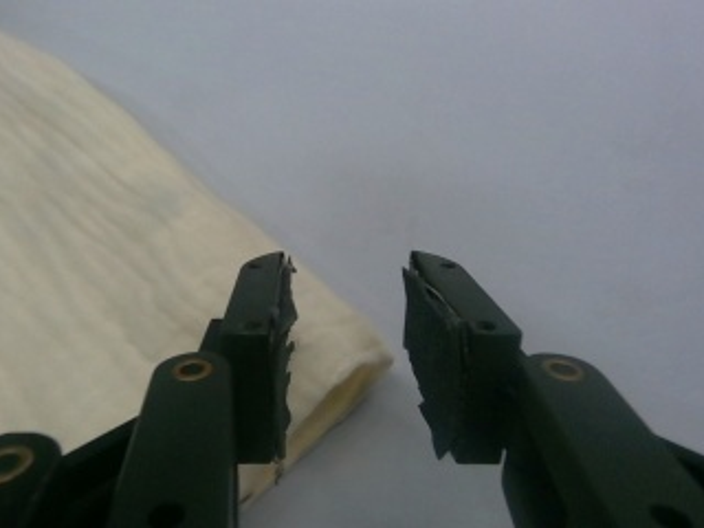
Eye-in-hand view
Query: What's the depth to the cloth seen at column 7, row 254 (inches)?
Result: about 6.4 inches
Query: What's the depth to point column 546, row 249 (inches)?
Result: about 6.5 inches
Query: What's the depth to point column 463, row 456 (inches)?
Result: about 3.1 inches
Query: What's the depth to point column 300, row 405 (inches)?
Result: about 4.9 inches
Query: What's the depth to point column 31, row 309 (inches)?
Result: about 5.8 inches
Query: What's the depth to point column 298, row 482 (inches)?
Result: about 5.0 inches
